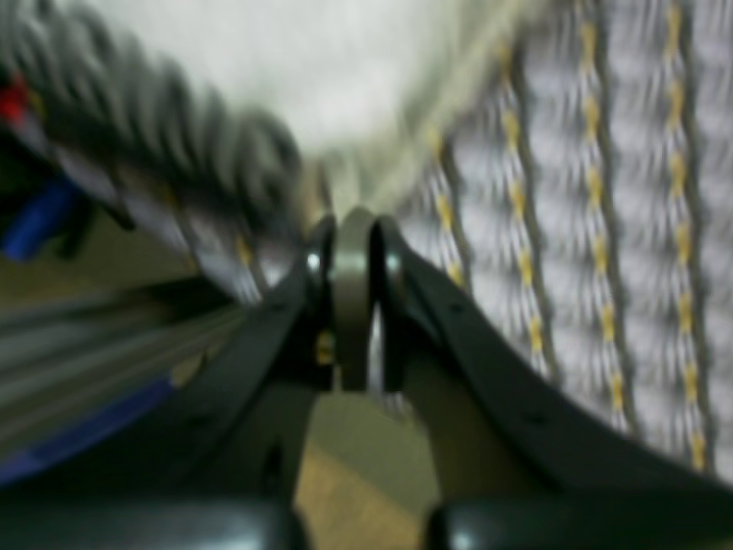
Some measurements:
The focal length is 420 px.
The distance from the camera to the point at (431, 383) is 3.2 inches.
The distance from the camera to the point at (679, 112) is 5.7 inches.
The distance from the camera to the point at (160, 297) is 13.3 inches.
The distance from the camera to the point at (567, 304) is 6.3 inches.
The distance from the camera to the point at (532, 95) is 6.0 inches.
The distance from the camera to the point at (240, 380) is 2.6 inches.
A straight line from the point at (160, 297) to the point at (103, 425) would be 4.0 inches long.
